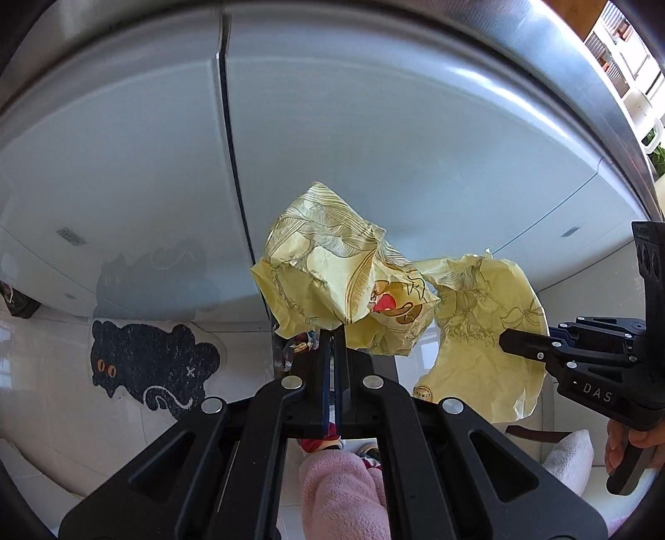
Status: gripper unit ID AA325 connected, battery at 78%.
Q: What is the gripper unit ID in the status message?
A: The gripper unit ID is AA325.
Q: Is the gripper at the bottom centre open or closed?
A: It is mostly closed, pinching the yellow wrapper.
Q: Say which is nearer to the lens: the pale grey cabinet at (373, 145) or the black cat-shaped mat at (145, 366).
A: I'd say the pale grey cabinet.
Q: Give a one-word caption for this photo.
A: Wrapper
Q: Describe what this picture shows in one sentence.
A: A black gripper holds a crumpled yellow printed wrapper in front of glossy pale cabinets, with a black cat-shaped mat on the tiled floor and another black gripper device held in a hand at the right.
